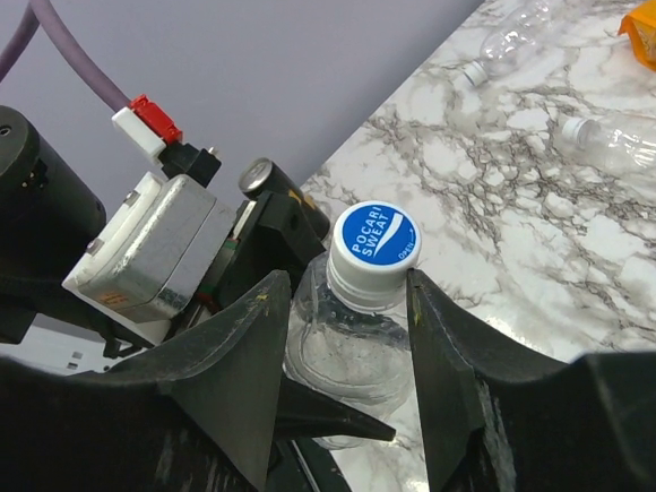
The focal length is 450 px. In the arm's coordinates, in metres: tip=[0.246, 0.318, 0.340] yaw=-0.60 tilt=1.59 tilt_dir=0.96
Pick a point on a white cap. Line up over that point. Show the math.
White cap: at (376, 238)
Going straight down, the gripper lands at: (362, 295)
Offset right in the image ≈ 0.015 m
Offset up in the image ≈ 0.008 m
Image right, in the arm's axes = (cos(yaw), sin(yaw)) = (cos(-0.60), sin(-0.60)) = (0.825, -0.565)
Image up, in the arm's axes = (-sin(yaw), cos(yaw)) = (0.565, 0.825)
Move = offset right × image right + offset up × image up = 0.015 × (0.825, -0.565) + 0.008 × (0.565, 0.825) = (0.017, -0.002) m
New position = tip + move = (0.246, 0.318) + (0.017, -0.002) = (0.263, 0.316) m
Length of the move = √(0.017² + (-0.002)²) = 0.017 m
Lined up before the move (within 0.02 m)? 0.017 < 0.02, so yes
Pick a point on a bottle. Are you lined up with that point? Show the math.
Bottle: at (347, 339)
Going straight down, the gripper lands at: (362, 295)
Offset right in the image ≈ -0.019 m
Offset up in the image ≈ -0.002 m
Image right, in the arm's axes = (cos(yaw), sin(yaw)) = (cos(-0.60), sin(-0.60)) = (0.825, -0.565)
Image up, in the arm's axes = (-sin(yaw), cos(yaw)) = (0.565, 0.825)
Move = offset right × image right + offset up × image up = -0.019 × (0.825, -0.565) + (-0.002) × (0.565, 0.825) = (-0.017, 0.009) m
New position = tip + move = (0.246, 0.318) + (-0.017, 0.009) = (0.229, 0.327) m
Length of the move = √((-0.017)² + 0.009²) = 0.019 m
Lined up (within 0.02 m)? 0.019 < 0.02, so yes
